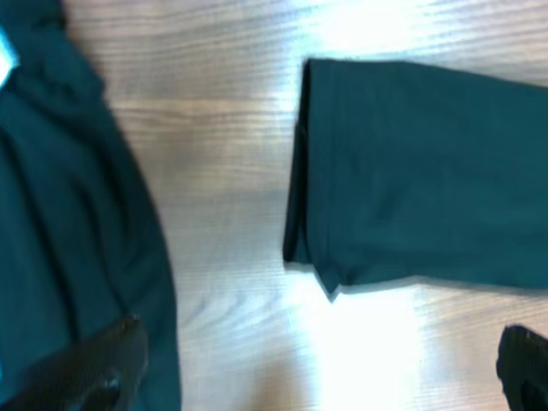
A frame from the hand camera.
For the next grasp on the black garment located at (x=476, y=178), shift left or shift right?
right
How much does the wrist need to advance for the fingertips to be even with the black garment located at (x=476, y=178)?
approx. 201 millimetres
